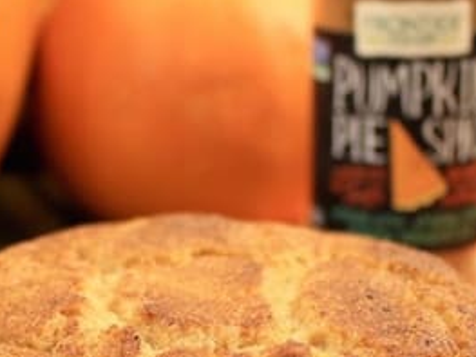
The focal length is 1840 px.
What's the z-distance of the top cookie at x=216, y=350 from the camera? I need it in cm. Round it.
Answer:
I'd say 31 centimetres.
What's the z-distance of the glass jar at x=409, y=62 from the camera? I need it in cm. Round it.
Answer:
I'd say 40 centimetres.
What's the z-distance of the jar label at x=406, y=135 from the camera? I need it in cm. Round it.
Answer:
I'd say 41 centimetres.
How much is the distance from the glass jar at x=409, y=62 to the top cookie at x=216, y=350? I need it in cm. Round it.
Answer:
About 12 centimetres, straight-line.
